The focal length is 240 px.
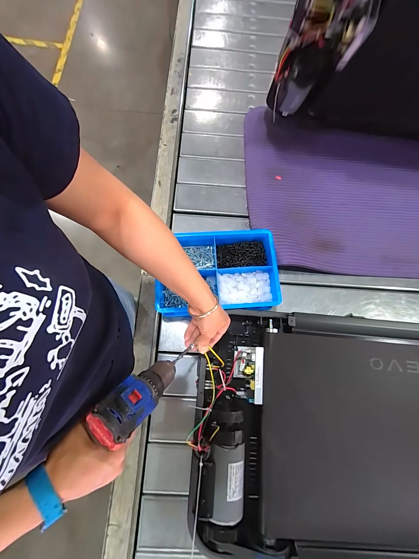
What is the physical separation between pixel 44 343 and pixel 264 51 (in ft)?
3.826

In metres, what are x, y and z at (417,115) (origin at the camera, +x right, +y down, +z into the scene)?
(0.598, -0.470, 0.685)

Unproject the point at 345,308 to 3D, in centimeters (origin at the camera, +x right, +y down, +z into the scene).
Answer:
(37.3, 7.8, 65.2)

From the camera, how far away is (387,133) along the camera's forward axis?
30.54 inches

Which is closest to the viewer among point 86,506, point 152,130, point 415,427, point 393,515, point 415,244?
point 393,515

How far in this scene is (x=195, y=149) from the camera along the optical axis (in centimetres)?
76.7

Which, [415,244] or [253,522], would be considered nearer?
[253,522]

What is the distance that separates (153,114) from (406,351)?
185.6 cm

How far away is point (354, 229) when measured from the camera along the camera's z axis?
70.2cm

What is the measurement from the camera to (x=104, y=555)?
49.6 cm

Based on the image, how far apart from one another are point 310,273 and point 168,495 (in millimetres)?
639

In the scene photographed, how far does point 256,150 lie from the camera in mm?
771

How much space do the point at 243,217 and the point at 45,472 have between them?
669 mm

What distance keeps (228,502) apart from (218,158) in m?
0.869

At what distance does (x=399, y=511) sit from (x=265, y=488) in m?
0.256

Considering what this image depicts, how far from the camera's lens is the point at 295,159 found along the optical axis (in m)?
0.753

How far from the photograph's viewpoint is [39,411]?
0.193 m

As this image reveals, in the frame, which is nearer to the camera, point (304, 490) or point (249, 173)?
point (304, 490)

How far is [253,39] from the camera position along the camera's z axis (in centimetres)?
89.3

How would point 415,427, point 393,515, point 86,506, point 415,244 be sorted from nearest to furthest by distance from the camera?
1. point 393,515
2. point 415,427
3. point 415,244
4. point 86,506

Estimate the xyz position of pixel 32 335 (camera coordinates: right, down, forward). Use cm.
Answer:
(-12.9, 4.1, 17.4)

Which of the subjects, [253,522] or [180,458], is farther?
[180,458]

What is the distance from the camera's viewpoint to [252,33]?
907mm
